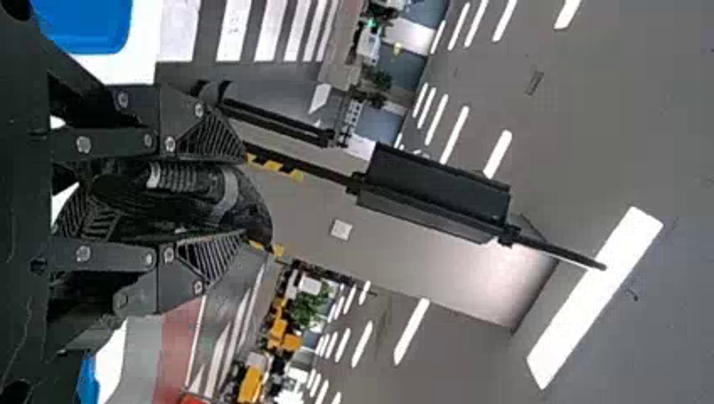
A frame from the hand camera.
Query: Tell which is farther away: the point at x=457, y=58 or the point at x=517, y=36.
A: the point at x=457, y=58 B: the point at x=517, y=36
Result: A
Query: Work out how far the point at x=443, y=265 is from the camera's viewpoint.
A: 272 cm B: 386 cm
Result: A
Query: The point at x=9, y=201 and the point at x=623, y=68: distance?
A: 334 cm B: 583 cm
Result: A
Query: How much distance separates the camera from the point at x=9, y=201?
A: 10 cm B: 15 cm
Result: A
